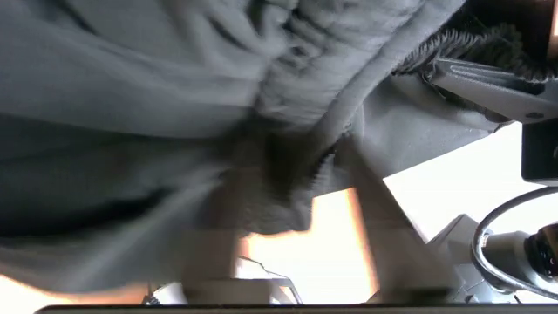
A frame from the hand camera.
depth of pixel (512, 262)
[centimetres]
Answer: Pixel (512, 262) sits about 38cm away.
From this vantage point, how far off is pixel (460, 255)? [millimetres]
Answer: It's roughly 422mm from the lens.
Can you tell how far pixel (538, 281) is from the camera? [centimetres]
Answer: Somewhere near 36cm.
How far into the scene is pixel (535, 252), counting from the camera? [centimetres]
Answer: Looks like 37cm.
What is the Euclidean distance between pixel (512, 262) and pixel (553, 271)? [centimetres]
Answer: It's about 4cm.
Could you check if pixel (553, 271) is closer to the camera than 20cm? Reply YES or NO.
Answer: NO
